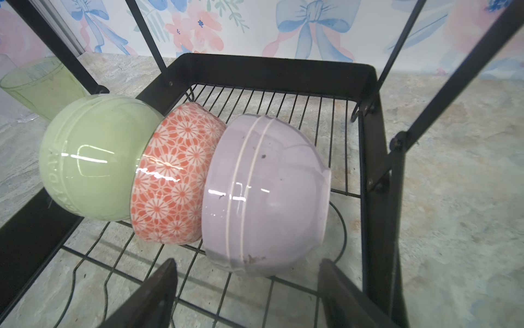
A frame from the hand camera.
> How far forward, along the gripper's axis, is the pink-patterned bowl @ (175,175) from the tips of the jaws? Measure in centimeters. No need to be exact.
Still 4 centimeters.
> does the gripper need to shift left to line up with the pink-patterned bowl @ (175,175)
yep
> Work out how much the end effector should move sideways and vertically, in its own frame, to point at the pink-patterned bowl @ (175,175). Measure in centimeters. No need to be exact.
Go 4 centimeters left and 3 centimeters up.
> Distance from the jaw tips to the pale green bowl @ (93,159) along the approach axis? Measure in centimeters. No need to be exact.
6 centimeters more.
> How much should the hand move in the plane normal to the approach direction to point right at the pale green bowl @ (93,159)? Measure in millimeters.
Shift 109 millimeters left and 31 millimeters up.
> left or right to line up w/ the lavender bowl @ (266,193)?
It's right for the lavender bowl @ (266,193).
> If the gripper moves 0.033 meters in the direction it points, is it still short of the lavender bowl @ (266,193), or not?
nope
